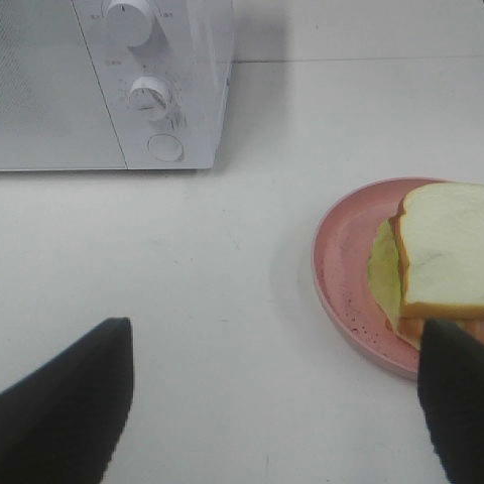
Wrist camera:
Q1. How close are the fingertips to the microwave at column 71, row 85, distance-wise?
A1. Something like 42.7 centimeters.

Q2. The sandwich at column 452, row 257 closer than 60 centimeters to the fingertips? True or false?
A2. true

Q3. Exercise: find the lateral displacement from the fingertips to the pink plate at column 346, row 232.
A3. It's 7.2 centimeters right.

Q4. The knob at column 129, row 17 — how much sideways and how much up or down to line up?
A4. Approximately 11.0 centimeters left and 8.1 centimeters up.

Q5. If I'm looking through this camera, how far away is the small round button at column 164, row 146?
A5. The camera is 51.8 centimeters from the small round button at column 164, row 146.

